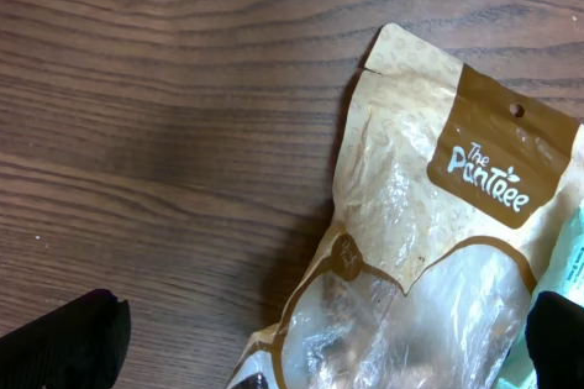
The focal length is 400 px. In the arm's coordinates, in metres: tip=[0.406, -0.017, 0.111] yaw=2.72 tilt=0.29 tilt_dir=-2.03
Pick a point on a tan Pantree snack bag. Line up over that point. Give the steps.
Tan Pantree snack bag: pixel (469, 167)
Where the gripper would land: (310, 200)
Gap right in the image ≈ 0.073 m
Gap up in the image ≈ 0.022 m
Image right, in the arm's axes = (cos(yaw), sin(yaw)) = (cos(2.72), sin(2.72)) = (-0.912, 0.409)
Image up, in the arm's axes = (-sin(yaw), cos(yaw)) = (-0.409, -0.912)
Move = gap right · image right + gap up · image up = 0.073 · (-0.912, 0.409) + 0.022 · (-0.409, -0.912) = (-0.076, 0.010) m
Goal = tip + move = (0.406, -0.017) + (-0.076, 0.010) = (0.330, -0.007) m
Distance to move = √((-0.076)² + 0.010²) = 0.077 m
Lined up to begin with (within 0.02 m)? 0.077 ≥ 0.02, so no
